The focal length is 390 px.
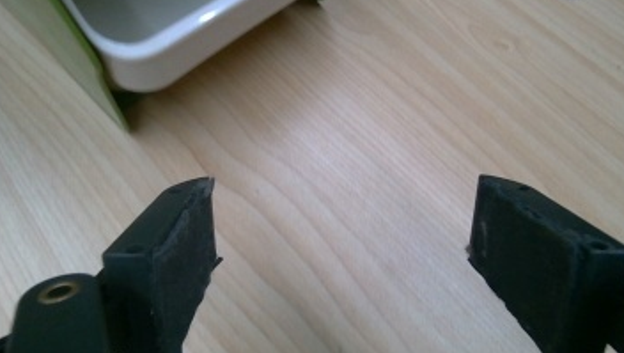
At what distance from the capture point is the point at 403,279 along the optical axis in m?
0.182

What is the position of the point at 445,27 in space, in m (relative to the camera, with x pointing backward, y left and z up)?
(-0.257, -0.090, 0.100)

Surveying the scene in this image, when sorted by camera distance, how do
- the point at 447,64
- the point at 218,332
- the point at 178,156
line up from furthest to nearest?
the point at 447,64, the point at 178,156, the point at 218,332

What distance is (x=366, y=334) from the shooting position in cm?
17.0

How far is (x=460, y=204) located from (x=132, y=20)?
209 millimetres

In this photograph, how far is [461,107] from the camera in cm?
22.9

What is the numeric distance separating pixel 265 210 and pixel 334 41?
0.119 meters

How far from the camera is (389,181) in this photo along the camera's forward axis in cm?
20.3

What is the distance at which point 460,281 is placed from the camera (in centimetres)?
18.5

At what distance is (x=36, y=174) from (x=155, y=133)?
57 millimetres

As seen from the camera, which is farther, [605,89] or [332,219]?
[605,89]

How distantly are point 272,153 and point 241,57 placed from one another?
66mm

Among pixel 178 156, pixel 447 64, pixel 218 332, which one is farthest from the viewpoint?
pixel 447 64

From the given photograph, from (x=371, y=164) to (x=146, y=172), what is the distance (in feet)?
0.375

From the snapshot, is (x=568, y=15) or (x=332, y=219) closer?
(x=332, y=219)

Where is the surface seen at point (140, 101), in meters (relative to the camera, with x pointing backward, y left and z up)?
(-0.205, 0.092, 0.040)

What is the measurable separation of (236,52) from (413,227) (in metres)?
0.142

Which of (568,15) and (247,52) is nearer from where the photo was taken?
(247,52)

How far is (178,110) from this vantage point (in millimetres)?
205

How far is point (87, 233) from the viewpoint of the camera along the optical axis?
0.565 ft

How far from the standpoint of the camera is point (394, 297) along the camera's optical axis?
178 mm

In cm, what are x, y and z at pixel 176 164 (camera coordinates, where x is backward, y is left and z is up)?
(-19.2, 6.8, 0.6)

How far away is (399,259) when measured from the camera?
186mm
